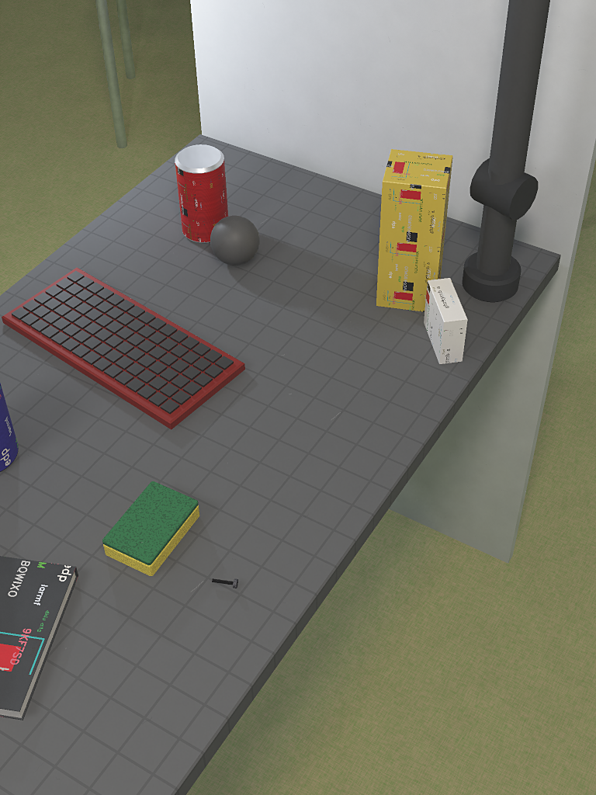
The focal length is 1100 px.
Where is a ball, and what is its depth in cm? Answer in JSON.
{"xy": [234, 240], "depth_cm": 144.2}
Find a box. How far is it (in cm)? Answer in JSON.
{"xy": [445, 321], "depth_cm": 129.9}
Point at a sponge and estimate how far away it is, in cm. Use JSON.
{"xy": [151, 528], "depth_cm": 114.2}
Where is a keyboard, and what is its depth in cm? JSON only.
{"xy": [124, 346], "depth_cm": 135.3}
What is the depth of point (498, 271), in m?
1.41
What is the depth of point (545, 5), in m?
1.16
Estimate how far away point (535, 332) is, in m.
1.64
